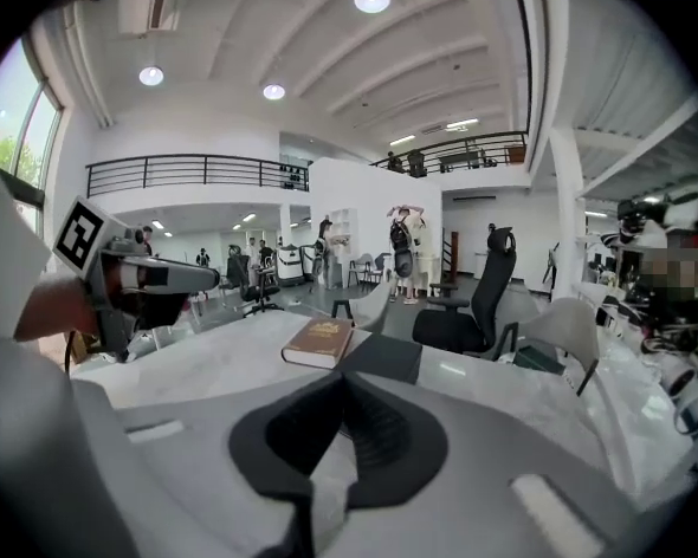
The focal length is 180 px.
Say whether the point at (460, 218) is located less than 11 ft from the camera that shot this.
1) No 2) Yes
1

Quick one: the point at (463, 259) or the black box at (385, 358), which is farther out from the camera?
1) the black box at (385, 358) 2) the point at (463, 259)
2

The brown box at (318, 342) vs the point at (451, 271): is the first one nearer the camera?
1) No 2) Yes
2

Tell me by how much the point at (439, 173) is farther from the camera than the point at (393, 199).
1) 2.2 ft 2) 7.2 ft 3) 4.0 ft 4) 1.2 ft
1

